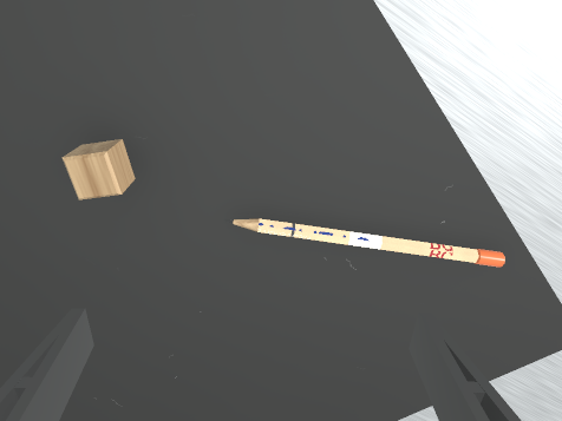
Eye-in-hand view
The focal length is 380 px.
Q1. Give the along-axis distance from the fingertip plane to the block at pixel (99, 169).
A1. 7.7 cm

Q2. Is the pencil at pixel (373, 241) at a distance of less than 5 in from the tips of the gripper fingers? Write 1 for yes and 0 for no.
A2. 1

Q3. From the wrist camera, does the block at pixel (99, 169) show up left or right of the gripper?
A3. left

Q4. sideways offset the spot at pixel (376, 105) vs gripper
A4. right by 5.5 cm

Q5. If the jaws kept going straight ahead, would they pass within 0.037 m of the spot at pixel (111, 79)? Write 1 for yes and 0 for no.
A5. 0

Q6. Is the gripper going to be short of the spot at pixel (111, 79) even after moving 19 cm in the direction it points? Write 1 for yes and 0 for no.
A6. 0

